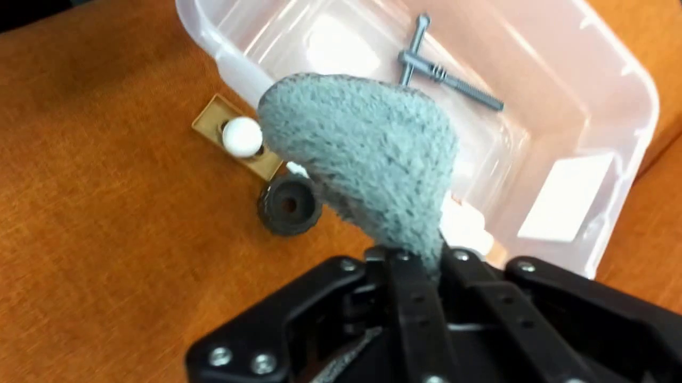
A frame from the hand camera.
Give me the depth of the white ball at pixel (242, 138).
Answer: About 34.4 centimeters.
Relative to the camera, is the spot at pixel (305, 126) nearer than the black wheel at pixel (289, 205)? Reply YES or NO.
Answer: YES.
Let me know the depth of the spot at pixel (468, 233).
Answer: About 38.5 centimeters.
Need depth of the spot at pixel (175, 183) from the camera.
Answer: About 34.6 centimeters.
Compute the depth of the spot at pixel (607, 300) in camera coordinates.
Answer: About 10.4 centimeters.
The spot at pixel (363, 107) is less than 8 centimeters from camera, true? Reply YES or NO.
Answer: NO.
